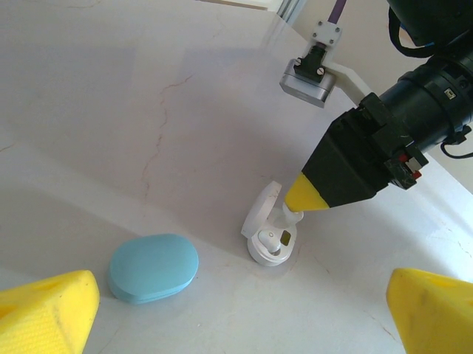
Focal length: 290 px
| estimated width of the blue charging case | 4.1 centimeters |
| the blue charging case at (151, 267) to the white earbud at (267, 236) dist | 10.2 centimeters |
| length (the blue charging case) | 5.9 centimeters |
